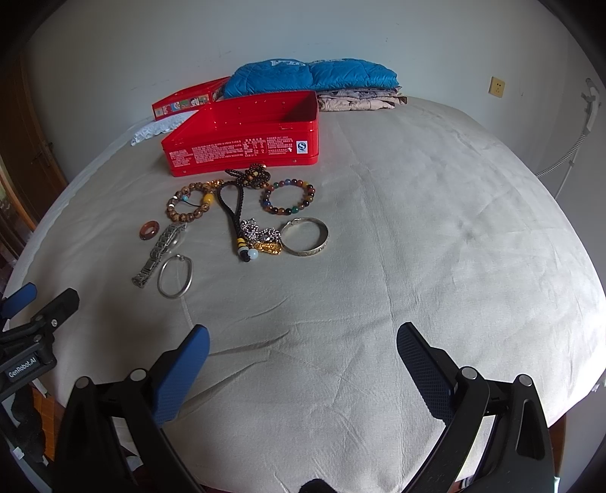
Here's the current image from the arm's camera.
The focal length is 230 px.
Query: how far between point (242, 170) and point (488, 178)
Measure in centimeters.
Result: 43.5
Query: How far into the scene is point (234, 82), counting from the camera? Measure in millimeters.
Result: 485
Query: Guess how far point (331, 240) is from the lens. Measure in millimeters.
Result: 230
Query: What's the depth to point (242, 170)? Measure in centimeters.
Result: 32.5
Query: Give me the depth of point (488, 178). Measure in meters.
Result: 0.310
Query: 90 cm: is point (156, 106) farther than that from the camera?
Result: No.
